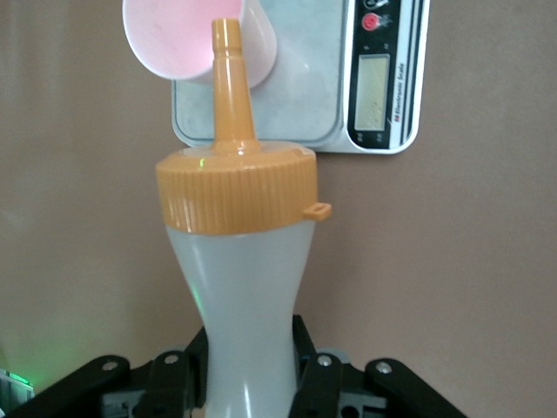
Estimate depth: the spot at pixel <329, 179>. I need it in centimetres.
approximately 29.4 centimetres

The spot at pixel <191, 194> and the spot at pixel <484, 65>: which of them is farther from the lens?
the spot at pixel <484, 65>

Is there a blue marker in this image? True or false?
false

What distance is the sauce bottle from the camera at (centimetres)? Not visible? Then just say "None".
approximately 9.8 centimetres

